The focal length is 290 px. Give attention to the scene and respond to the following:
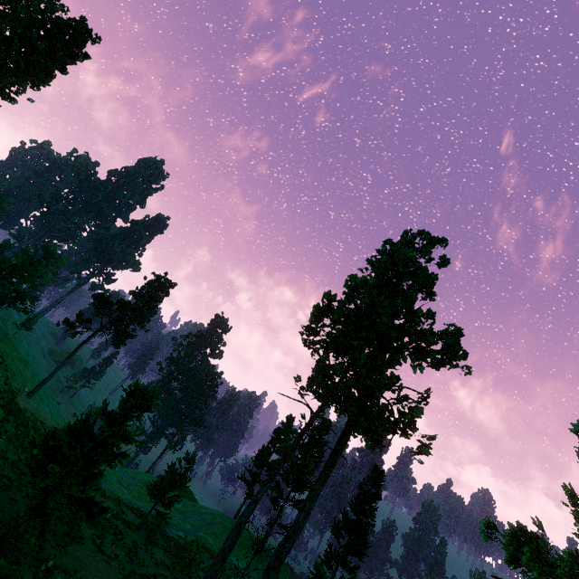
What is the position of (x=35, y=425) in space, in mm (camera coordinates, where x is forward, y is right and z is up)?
(23734, -20805, -11163)

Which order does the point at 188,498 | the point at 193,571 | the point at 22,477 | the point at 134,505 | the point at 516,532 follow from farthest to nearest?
1. the point at 188,498
2. the point at 134,505
3. the point at 193,571
4. the point at 22,477
5. the point at 516,532

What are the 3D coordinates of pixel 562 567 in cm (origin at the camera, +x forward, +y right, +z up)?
(1042, 982, -1001)

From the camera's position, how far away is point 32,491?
16.7 m

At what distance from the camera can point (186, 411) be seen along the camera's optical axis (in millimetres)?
71500

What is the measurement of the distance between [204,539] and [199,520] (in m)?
6.01

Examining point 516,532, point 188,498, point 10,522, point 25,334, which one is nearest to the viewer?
point 516,532

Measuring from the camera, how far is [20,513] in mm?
14961

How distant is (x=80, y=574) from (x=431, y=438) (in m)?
22.3

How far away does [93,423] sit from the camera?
14.5m

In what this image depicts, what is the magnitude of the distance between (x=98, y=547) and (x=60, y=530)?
242 cm

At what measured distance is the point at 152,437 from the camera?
76.9 meters

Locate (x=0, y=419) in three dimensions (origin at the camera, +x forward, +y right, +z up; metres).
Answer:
(16.34, -16.32, -7.33)

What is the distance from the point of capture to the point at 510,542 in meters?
12.2

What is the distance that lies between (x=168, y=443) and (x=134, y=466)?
914 inches

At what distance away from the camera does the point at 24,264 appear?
5034cm

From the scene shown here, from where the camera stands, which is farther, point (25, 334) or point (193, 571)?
point (25, 334)

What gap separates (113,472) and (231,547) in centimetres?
2516

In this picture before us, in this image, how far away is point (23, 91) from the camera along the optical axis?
34406mm

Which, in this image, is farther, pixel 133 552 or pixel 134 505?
pixel 134 505

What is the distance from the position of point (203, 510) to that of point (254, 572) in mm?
13826

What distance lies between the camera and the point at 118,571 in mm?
16125

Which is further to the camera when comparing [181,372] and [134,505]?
[181,372]
